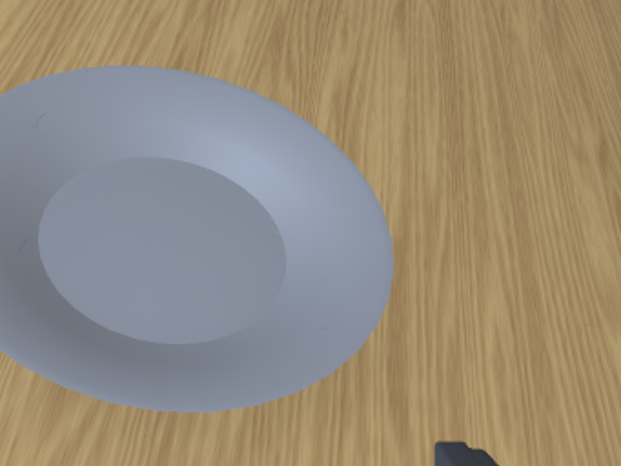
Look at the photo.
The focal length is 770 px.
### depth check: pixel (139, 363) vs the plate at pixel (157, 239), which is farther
plate at pixel (157, 239)

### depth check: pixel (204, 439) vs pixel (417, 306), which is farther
pixel (417, 306)

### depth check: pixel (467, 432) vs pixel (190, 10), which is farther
pixel (190, 10)

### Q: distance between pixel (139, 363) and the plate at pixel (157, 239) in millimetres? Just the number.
55

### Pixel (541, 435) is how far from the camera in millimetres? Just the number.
253

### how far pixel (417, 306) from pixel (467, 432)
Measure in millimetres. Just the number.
50

